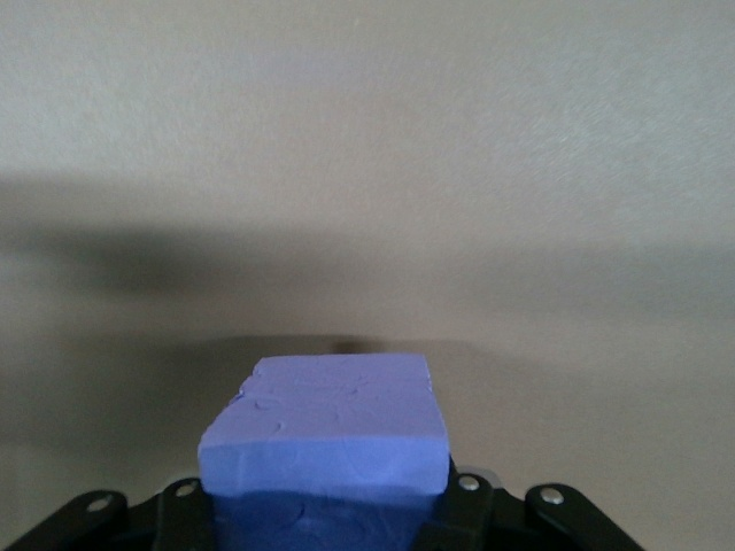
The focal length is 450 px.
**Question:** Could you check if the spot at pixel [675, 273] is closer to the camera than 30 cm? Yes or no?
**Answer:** Yes.

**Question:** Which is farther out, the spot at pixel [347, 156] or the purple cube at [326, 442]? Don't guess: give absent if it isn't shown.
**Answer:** The spot at pixel [347, 156].

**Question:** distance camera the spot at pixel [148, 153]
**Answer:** 19.2 cm.

